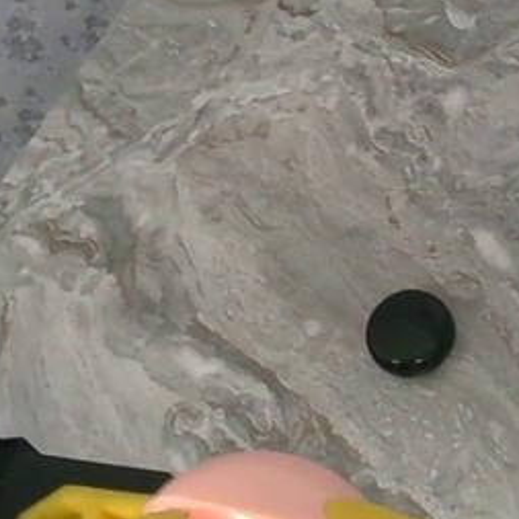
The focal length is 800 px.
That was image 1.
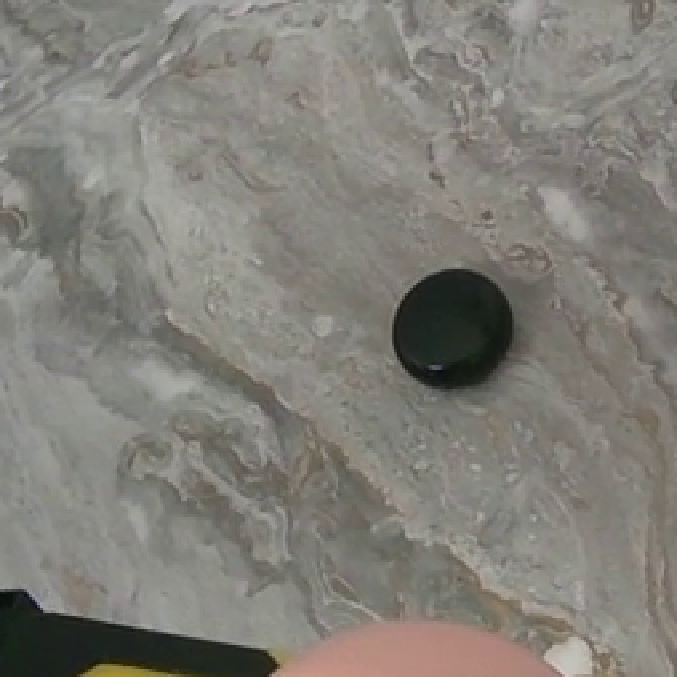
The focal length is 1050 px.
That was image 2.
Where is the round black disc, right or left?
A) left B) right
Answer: B
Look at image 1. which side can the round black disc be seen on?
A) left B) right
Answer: B
